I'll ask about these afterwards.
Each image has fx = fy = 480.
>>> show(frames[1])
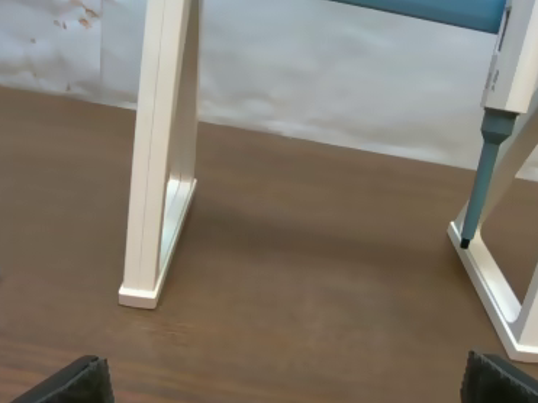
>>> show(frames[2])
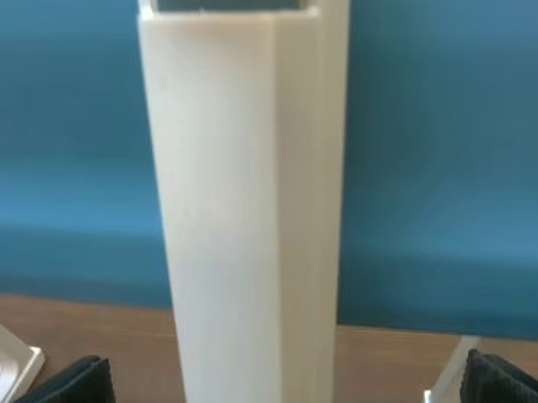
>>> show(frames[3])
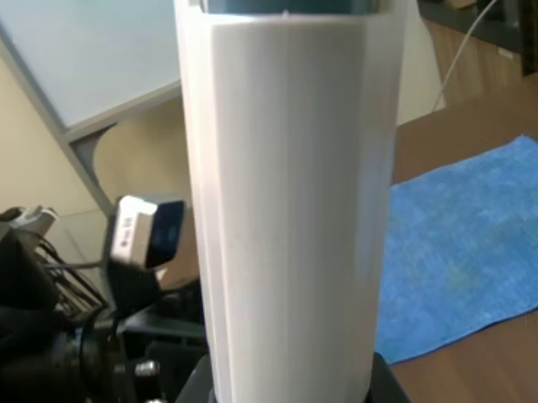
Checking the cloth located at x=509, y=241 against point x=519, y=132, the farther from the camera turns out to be point x=519, y=132.
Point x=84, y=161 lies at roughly 149.1 centimeters from the camera.
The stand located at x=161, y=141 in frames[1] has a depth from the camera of 30.0 centimeters.
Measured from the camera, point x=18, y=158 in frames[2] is 10.5 centimeters away.
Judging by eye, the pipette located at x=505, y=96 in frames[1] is 26.6 centimeters from the camera.
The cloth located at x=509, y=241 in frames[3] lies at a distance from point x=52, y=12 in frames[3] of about 123.6 centimeters.
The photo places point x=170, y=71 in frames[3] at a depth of 136.8 centimeters.
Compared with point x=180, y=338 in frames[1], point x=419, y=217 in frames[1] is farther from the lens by 18.7 centimeters.
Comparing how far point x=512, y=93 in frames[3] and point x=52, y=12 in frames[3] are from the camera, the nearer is point x=512, y=93 in frames[3].
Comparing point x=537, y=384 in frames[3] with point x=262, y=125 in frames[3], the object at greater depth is point x=537, y=384 in frames[3].
